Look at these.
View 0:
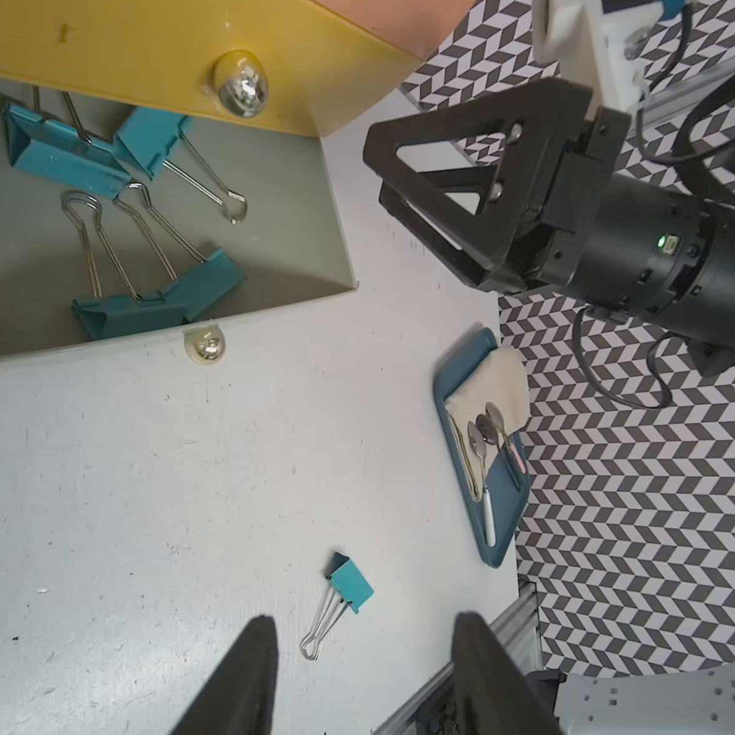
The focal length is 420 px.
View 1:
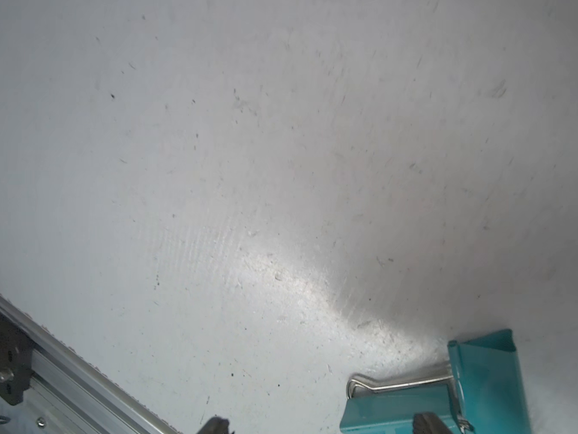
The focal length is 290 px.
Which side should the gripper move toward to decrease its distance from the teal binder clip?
Right

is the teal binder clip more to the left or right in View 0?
Left

